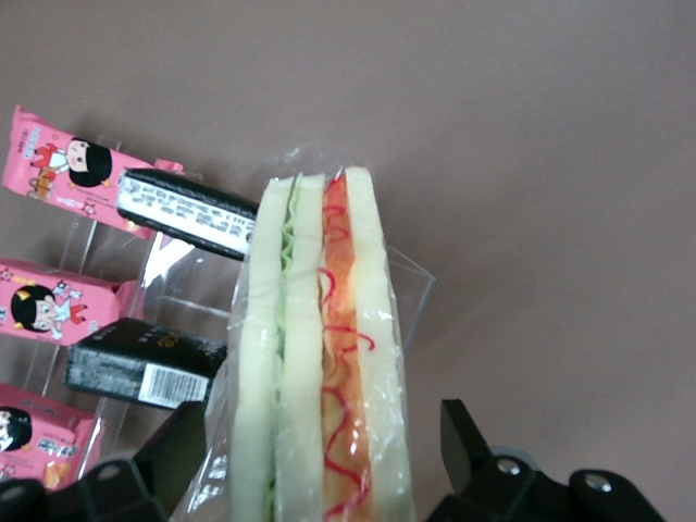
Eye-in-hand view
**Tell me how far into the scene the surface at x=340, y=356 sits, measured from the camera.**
Roughly 0.13 m.

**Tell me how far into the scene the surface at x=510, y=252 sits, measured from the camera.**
Roughly 0.36 m.

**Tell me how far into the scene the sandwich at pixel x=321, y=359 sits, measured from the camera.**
Roughly 0.13 m.

